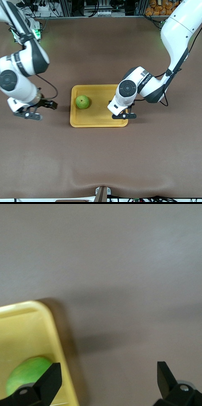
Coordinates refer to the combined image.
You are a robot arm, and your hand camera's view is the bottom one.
1. From fingertips to the apple at column 26, row 378, what's the distance? No need to be exact. Don't use digits.
twenty centimetres
